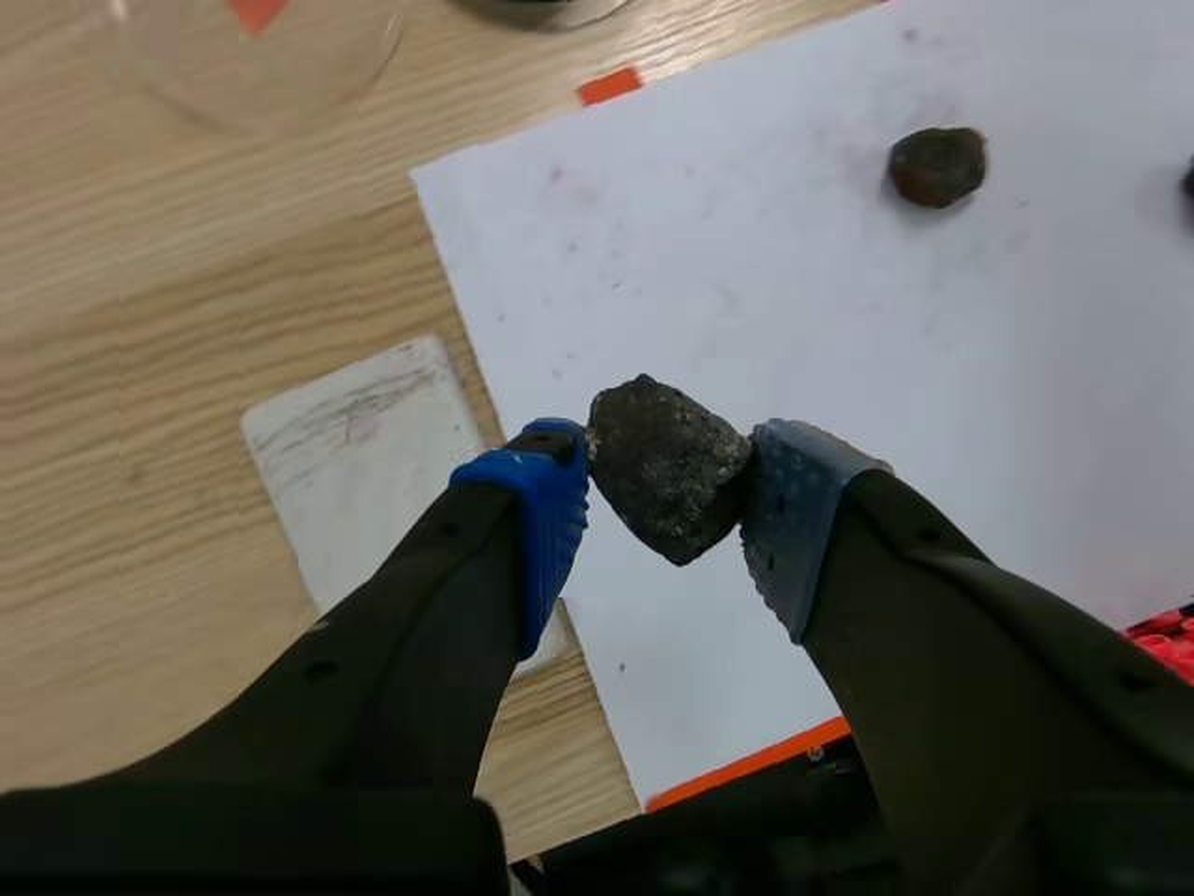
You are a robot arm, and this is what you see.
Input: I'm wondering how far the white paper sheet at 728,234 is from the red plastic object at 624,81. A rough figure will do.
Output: About 6 centimeters
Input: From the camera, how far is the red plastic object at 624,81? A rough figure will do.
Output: About 23 centimeters
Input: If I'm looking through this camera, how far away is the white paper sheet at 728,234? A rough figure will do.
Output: About 23 centimeters
